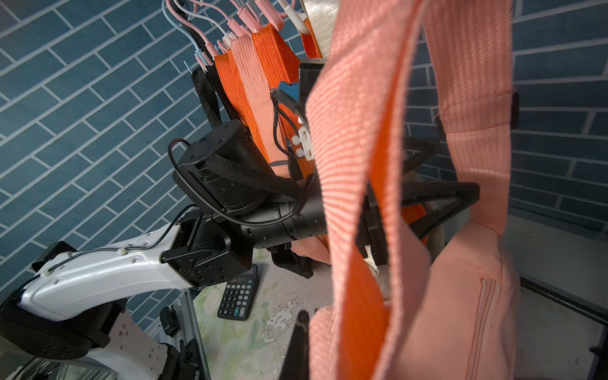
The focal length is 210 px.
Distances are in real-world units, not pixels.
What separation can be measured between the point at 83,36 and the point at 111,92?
10.9cm

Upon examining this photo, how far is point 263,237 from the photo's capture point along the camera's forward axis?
0.692 ft

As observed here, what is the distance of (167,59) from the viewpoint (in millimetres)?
576

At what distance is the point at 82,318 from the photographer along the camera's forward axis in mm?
288

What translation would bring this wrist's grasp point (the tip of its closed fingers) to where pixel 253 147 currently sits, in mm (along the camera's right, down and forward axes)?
(-48, -91, 91)

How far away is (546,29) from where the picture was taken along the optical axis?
0.879ft

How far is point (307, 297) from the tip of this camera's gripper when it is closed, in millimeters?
486

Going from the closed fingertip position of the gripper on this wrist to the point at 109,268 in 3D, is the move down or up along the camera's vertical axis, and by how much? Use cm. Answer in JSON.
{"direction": "down", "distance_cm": 2.2}

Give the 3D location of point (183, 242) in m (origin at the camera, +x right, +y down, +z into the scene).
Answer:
(-0.133, 0.046, 0.230)

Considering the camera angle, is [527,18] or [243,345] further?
[243,345]

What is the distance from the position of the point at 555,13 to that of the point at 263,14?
352mm

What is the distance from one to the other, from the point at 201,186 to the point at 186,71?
591 millimetres

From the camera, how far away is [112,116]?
0.545 m

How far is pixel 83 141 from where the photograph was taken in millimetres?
527

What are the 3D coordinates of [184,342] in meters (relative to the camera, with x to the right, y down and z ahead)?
(-0.373, 0.410, 0.643)

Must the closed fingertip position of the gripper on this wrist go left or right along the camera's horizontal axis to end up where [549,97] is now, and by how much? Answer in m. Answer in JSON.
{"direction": "right", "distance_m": 0.350}

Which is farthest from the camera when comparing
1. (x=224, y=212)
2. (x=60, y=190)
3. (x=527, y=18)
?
(x=60, y=190)

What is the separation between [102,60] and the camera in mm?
507

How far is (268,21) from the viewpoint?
26.6 centimetres

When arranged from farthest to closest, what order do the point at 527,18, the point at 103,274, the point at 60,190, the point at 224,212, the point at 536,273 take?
the point at 60,190
the point at 536,273
the point at 527,18
the point at 103,274
the point at 224,212

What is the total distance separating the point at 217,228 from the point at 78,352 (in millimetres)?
297

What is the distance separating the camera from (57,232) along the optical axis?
21.57 inches

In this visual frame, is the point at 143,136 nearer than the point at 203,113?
Yes

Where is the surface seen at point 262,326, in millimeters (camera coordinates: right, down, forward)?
(-116, 314, 553)

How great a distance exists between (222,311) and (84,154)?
0.528m

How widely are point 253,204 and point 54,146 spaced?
637mm

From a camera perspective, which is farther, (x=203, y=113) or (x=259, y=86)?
(x=203, y=113)
